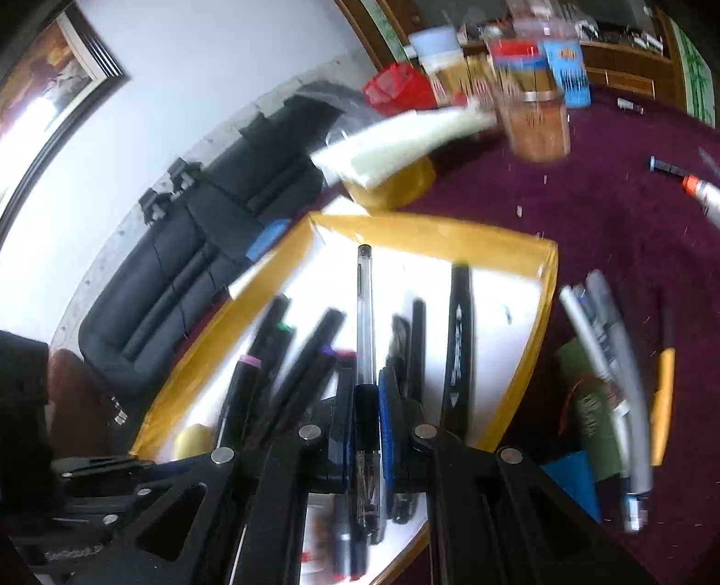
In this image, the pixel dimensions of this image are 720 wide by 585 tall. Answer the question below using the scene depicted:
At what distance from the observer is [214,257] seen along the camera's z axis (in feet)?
3.20

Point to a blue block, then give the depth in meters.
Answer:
(571, 477), 0.076 meters

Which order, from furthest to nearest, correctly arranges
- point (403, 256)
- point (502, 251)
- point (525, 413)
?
point (403, 256), point (502, 251), point (525, 413)

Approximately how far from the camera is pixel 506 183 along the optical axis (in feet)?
0.79

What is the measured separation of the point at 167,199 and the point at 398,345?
1.19m

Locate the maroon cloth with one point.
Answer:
(612, 215)

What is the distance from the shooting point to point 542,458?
0.10 metres

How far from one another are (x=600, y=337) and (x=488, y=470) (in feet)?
0.36

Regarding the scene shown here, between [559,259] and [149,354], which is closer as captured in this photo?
[559,259]

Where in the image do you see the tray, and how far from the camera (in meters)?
(451, 230), 0.179 meters

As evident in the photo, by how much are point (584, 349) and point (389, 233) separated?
166mm

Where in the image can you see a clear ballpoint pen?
(363,307)

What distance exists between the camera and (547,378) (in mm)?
126

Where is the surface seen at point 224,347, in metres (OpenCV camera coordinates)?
(-0.126, 0.050, 0.239)

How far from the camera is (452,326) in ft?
0.52

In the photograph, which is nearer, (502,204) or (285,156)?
(502,204)

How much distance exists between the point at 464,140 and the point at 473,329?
29.6cm

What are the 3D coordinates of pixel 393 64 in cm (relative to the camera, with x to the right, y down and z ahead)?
(12.4, -87.6, 81.5)

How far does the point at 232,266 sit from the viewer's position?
99.6 centimetres

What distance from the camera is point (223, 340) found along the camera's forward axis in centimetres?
23.7

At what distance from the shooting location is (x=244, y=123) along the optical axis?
1094 millimetres
